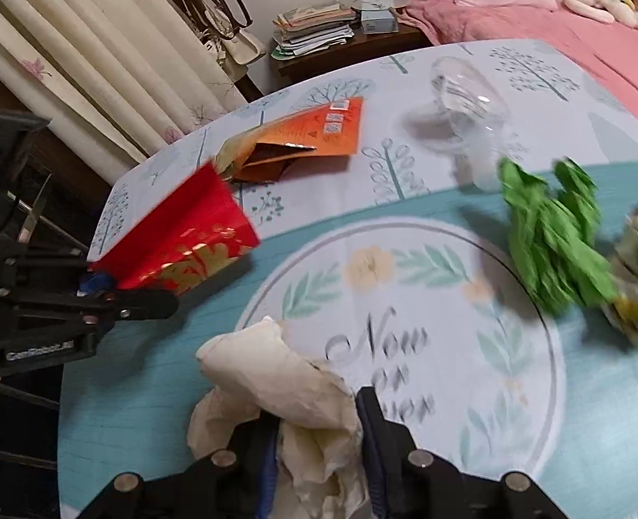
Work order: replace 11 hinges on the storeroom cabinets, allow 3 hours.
How much further from the lens than the spot at 280,397 is the spot at 402,170, in cm? Reply in plain English.
I'd say 14.0 centimeters.
How far apart, point to point, are the crumpled white tissue located at 277,370 and the crumpled green paper located at 555,242, in cm? Reply in plain English.
Approximately 13.4 centimeters.
Which one's nearer, the crumpled white tissue located at 277,370 or the crumpled green paper located at 555,242? Reply in plain English.
It's the crumpled white tissue.
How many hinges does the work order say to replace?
The work order says to replace 11 hinges.
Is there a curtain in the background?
Yes, a cream one.
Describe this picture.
Black robot grippers reach over a table with a patterned cloth, where crumpled paper, a leafy green item, a clear plastic item and red and orange packets are lying.
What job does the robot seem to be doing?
Picking up items from a table
The orange snack bag located at 309,135 to the spot at 427,202, how far, in cm? Reply in plain English.
Best guess: 10.5 centimeters.
